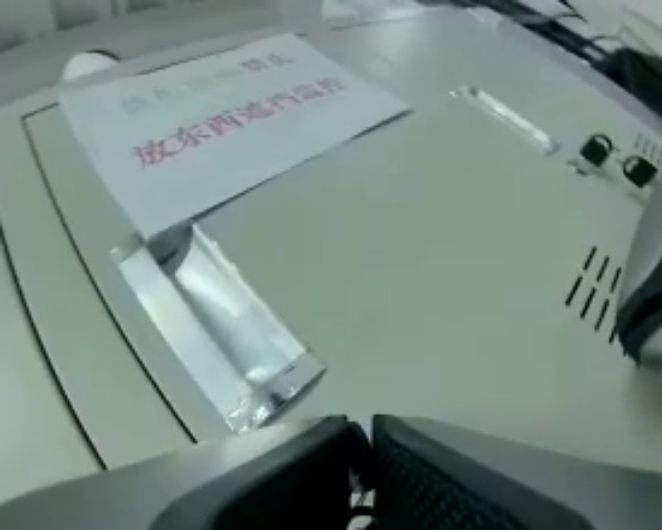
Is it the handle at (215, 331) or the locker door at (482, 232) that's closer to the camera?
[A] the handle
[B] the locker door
[A]
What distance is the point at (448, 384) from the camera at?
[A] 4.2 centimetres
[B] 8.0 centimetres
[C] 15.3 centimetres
[C]
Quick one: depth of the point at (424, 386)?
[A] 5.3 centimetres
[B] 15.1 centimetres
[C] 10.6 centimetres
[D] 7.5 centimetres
[B]
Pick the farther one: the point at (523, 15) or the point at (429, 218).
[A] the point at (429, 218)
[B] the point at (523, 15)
[B]
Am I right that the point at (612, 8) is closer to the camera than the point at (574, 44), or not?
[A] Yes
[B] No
[A]
